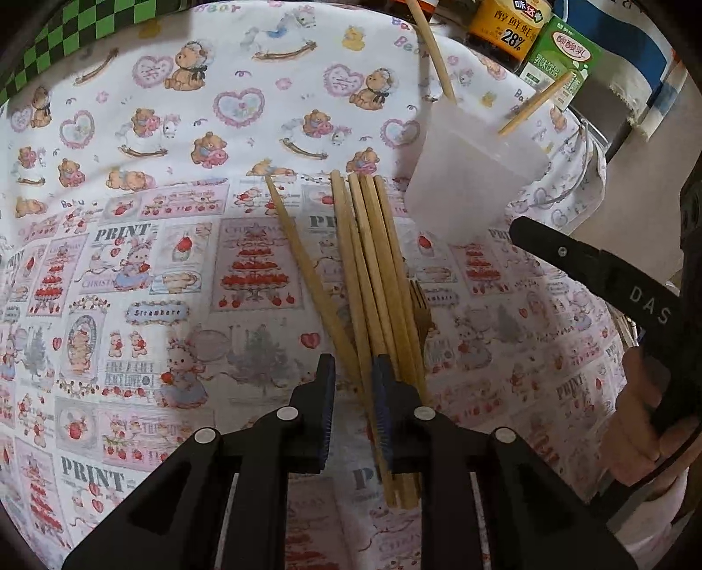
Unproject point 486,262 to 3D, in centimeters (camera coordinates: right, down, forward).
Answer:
(11.9, -2.6, 21.2)

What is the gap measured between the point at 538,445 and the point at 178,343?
24.1 cm

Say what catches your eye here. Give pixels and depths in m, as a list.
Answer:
- lone chopstick (303, 263): 0.166 m
- fork (421, 307): 0.167 m
- loose chopsticks (373, 263): 0.173 m
- translucent cup (474, 176): 0.151 m
- printed cloth (176, 263): 0.144 m

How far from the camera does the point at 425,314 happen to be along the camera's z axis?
0.17 m

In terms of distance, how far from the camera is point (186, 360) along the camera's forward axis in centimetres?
11.9

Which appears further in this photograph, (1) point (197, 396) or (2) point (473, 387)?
(2) point (473, 387)

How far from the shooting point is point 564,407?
155 millimetres

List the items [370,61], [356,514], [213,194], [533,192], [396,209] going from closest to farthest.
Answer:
[356,514] → [370,61] → [213,194] → [396,209] → [533,192]

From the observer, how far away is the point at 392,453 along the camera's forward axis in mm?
66

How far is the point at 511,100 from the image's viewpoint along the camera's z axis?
16.5 cm

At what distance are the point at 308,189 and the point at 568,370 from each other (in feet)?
0.91

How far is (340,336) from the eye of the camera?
0.14 m

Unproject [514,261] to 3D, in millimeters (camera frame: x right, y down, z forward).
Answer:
(161, -31, 226)

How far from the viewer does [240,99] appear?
0.451 ft

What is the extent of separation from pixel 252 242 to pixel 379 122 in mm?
136

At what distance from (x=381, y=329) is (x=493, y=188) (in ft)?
0.40

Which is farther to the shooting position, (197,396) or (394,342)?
(394,342)

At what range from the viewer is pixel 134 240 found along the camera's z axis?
14.3cm
